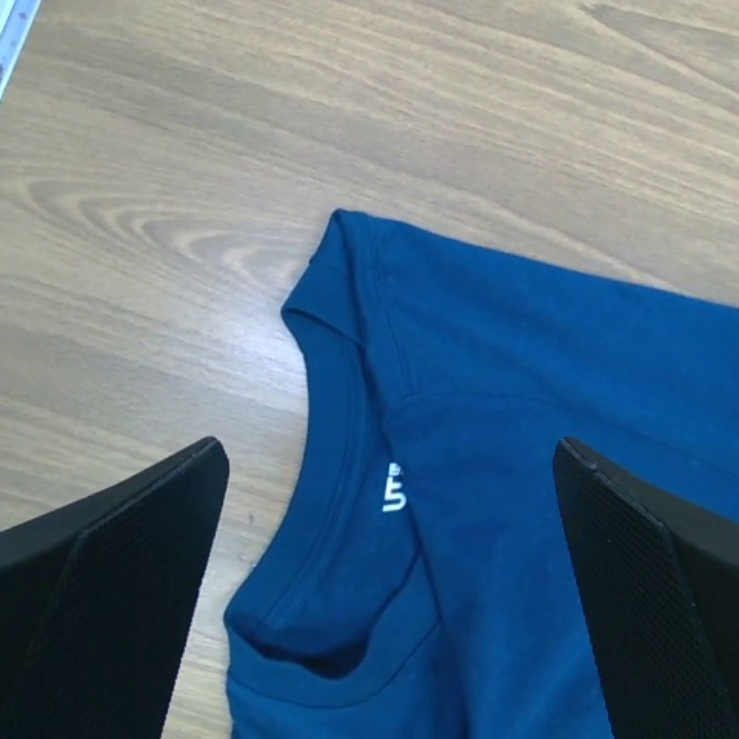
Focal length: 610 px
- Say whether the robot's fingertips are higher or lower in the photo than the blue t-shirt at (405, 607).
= higher
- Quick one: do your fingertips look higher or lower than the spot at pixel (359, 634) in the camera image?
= higher
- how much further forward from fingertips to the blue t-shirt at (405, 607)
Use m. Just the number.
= 0.009
